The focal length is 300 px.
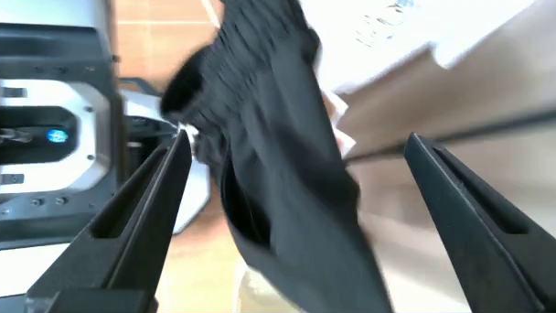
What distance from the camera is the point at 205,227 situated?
4.096ft

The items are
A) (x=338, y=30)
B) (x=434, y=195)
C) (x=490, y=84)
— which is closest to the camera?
(x=434, y=195)

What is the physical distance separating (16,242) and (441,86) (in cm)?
89.2

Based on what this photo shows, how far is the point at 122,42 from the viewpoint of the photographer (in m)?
1.25

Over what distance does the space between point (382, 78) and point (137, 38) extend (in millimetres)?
1010

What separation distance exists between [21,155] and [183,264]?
38.45 inches

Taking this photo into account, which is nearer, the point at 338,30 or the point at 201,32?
the point at 338,30

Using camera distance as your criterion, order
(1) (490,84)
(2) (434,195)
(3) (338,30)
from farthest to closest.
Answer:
(3) (338,30) > (1) (490,84) > (2) (434,195)

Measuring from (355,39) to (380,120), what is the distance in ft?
1.39

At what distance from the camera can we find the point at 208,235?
1250 mm

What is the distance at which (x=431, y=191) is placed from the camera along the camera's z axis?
12.3 centimetres

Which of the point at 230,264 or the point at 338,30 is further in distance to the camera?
the point at 230,264

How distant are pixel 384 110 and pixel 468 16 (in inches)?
19.62

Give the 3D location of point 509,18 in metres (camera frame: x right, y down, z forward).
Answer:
(0.409, -0.243, 0.521)

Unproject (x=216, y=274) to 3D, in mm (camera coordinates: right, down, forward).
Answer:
(-260, 494, 1248)

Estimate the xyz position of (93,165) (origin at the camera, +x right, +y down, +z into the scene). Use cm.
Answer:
(-23.6, 1.1, 37.8)

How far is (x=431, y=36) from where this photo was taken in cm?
68.6

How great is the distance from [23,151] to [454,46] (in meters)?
0.77

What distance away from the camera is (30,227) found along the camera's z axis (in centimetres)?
35.4

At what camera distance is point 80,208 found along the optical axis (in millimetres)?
377

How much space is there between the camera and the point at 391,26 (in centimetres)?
68.1

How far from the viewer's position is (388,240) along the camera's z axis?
1173 millimetres

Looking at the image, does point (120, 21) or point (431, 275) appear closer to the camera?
point (431, 275)
